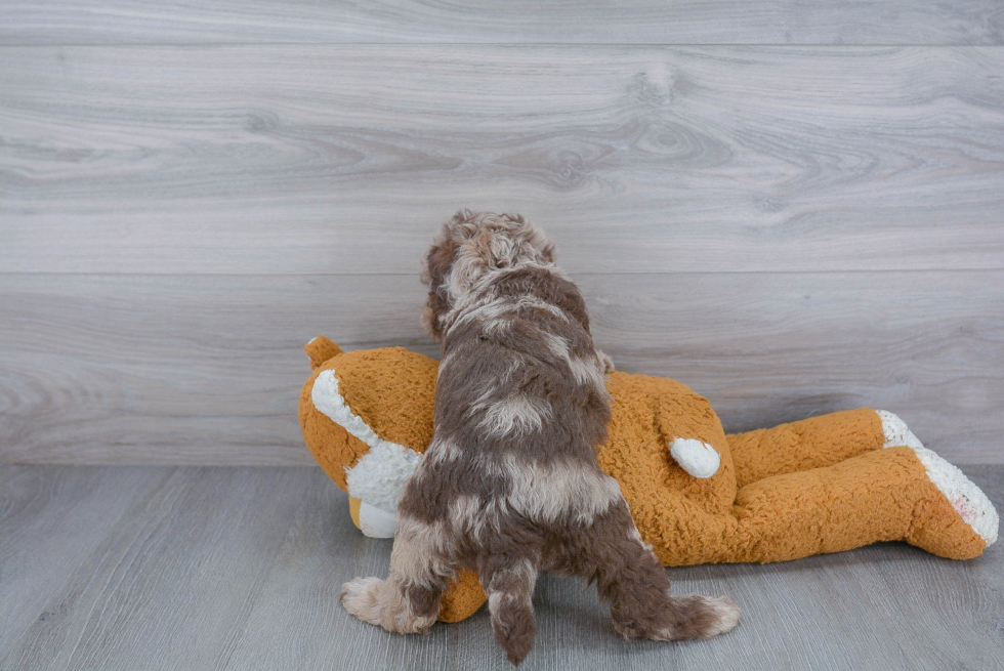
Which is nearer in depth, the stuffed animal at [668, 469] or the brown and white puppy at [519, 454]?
brown and white puppy
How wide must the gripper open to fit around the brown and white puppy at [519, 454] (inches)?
6.1
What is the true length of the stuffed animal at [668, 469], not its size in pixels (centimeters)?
63.2
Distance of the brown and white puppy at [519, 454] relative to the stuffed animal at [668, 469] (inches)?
7.3
